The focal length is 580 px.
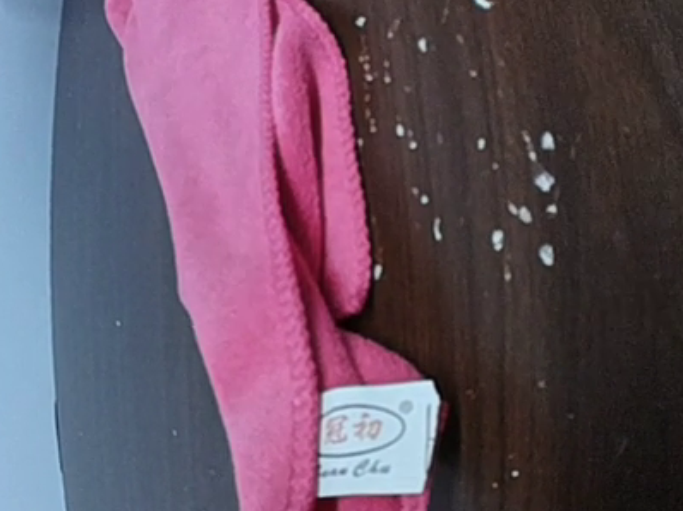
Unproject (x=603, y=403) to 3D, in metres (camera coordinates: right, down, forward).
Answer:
(0.051, 0.027, 0.101)

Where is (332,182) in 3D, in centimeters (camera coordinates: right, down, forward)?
(-0.3, -2.1, 16.4)

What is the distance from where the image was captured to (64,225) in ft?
1.689

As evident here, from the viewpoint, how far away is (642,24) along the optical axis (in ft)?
0.313

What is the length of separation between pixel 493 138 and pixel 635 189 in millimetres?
37

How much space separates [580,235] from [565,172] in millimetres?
13

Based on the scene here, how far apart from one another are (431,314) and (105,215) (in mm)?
315

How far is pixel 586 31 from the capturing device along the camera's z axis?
0.106 metres

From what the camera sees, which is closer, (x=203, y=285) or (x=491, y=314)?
(x=491, y=314)

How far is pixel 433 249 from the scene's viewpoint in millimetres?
140

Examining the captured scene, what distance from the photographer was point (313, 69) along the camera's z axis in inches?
6.70

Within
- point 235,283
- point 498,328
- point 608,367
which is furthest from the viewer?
point 235,283

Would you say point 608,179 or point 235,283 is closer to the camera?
point 608,179

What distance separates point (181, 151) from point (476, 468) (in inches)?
5.80

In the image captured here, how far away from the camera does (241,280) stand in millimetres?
152

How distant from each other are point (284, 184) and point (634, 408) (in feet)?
0.356

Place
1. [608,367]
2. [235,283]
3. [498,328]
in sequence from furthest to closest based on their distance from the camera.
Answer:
[235,283] → [498,328] → [608,367]

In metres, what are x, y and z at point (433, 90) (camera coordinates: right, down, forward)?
(0.023, -0.041, 0.140)

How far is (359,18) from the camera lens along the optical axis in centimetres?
16.4

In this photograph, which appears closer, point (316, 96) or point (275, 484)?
point (275, 484)

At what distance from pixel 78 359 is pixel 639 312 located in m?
0.463

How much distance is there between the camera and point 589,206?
0.106 m

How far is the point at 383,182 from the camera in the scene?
15.5 centimetres
